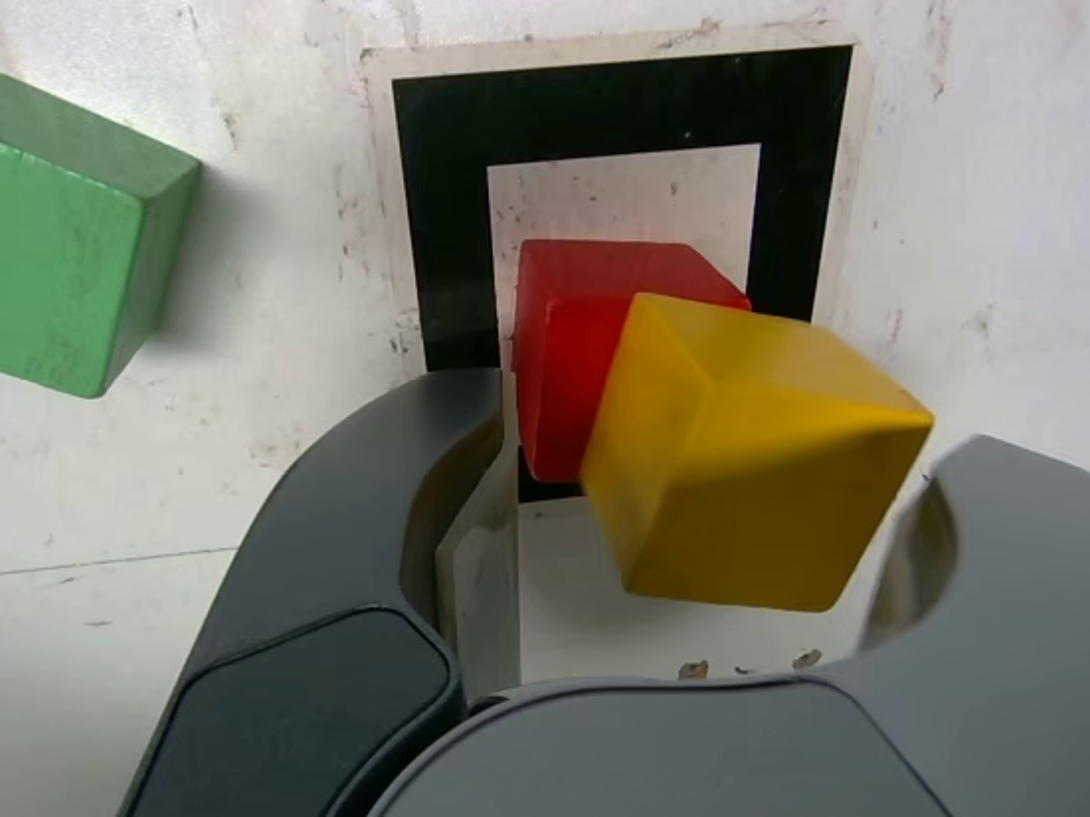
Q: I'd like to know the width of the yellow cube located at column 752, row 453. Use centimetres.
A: About 5.5 centimetres across.
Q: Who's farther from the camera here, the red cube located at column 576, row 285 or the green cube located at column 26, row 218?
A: The red cube.
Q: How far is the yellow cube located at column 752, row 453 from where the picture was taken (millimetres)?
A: About 119 millimetres.
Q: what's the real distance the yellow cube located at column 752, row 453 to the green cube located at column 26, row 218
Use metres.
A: About 0.124 metres apart.
